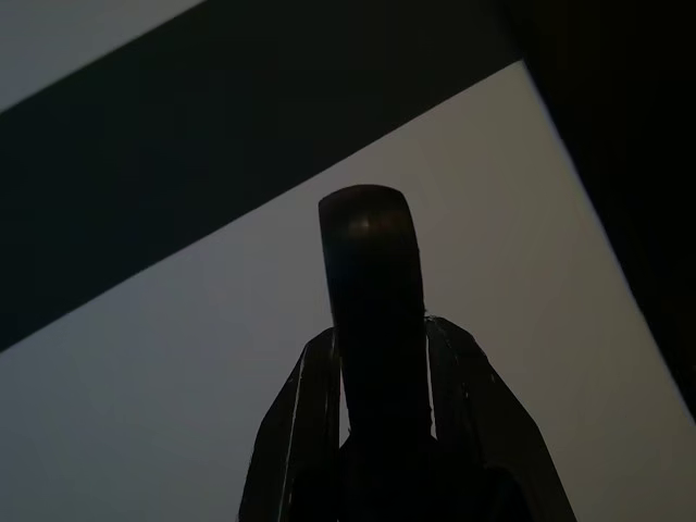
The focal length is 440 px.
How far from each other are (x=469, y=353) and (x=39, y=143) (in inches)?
17.92

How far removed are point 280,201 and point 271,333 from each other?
0.416ft

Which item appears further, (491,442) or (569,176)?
(569,176)

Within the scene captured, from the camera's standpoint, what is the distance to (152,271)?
0.415 meters

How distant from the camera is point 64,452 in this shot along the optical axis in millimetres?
425

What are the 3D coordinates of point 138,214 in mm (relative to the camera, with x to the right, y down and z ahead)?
(-188, -37, 411)

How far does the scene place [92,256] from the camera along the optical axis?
0.413m

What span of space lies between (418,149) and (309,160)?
10.3 centimetres

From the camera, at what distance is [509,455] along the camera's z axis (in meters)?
0.067

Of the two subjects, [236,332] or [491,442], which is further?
[236,332]

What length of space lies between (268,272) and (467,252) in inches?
7.75

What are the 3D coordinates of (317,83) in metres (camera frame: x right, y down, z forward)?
(-0.022, -0.159, 0.407)

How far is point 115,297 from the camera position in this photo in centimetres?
41.6

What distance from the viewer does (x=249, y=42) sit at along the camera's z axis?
40.3cm

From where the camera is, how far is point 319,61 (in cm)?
40.6

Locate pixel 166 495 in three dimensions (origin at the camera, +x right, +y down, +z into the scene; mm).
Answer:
(-171, 238, 433)

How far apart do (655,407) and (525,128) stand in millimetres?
337

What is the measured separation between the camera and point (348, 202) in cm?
7.7

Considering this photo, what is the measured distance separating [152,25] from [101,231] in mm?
194

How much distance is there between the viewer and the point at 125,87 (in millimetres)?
402
